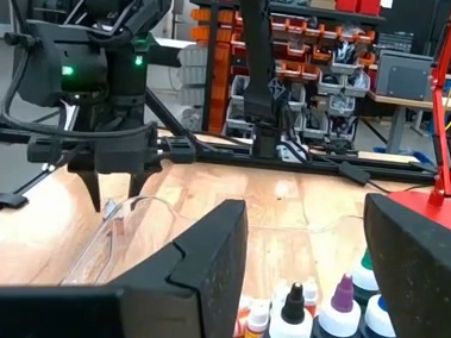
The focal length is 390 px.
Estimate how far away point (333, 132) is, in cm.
236.8
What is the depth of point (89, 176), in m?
0.439
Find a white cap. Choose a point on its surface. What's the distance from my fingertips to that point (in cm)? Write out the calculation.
Where the fingertips would meet: pixel (307, 207), depth ≈ 10.9 cm
White cap: pixel (289, 336), depth ≈ 24.5 cm
Ahead = object depth - fingertip depth = 24.5 - 10.9 = 13.6 cm
Right of the fingertips ≈ 0.2 cm
Down from the fingertips ≈ 10.6 cm
Distance = sqrt(ahead^2 + right^2 + down^2) = sqrt(13.6^2 + 0.2^2 + 10.6^2) = 17.2 cm
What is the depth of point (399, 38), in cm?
347.7
